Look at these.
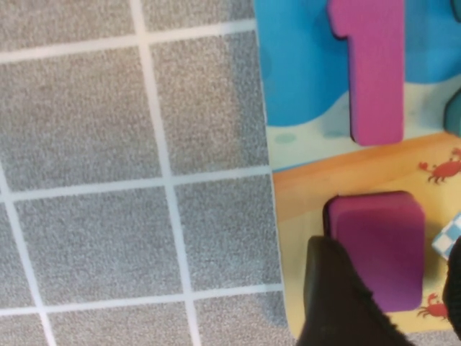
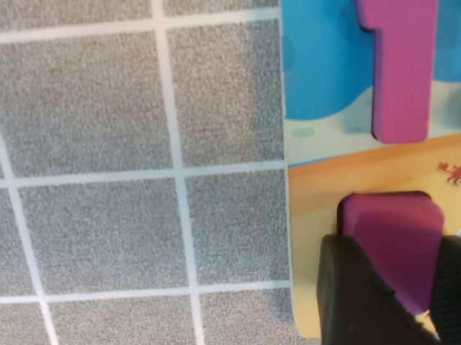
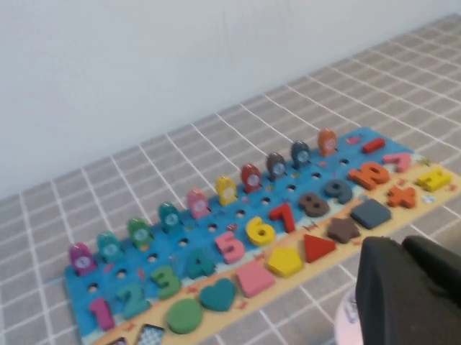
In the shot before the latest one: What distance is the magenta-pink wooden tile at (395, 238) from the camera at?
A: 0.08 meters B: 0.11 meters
B
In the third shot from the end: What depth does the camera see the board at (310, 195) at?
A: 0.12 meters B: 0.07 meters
A
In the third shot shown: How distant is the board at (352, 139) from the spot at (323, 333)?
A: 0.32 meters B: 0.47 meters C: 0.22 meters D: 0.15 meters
A
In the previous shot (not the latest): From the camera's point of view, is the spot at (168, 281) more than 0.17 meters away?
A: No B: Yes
A
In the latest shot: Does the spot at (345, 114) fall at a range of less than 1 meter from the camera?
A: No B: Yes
B
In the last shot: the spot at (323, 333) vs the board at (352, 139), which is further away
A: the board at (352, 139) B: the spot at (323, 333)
A
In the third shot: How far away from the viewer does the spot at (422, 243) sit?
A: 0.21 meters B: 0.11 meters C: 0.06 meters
B
